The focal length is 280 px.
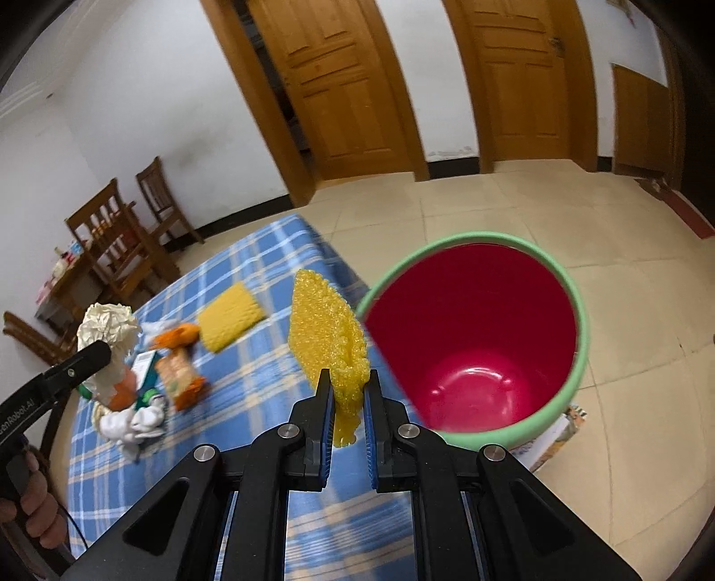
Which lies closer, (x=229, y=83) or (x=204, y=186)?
(x=229, y=83)

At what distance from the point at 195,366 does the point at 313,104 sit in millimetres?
2072

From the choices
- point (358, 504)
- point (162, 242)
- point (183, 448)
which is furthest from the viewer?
point (162, 242)

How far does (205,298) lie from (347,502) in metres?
0.336

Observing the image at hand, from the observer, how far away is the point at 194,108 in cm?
134.1

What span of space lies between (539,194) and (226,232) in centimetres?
233.0

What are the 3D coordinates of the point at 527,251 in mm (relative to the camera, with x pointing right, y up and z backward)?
(192, 59, -254)

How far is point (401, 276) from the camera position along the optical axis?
33.0 centimetres

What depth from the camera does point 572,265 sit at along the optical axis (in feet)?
2.754

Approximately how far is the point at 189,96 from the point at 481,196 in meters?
2.046

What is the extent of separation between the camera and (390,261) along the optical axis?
1187 millimetres

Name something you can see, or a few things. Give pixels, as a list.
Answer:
- yellow foam net (328, 331)

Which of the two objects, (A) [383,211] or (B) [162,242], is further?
(B) [162,242]

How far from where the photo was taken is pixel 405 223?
1360mm

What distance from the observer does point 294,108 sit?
170.8cm

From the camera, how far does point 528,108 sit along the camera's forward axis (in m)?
1.238

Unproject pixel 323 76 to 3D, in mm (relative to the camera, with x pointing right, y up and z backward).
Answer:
(-196, 1600, -1432)

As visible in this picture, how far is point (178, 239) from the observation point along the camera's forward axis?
7.353 ft
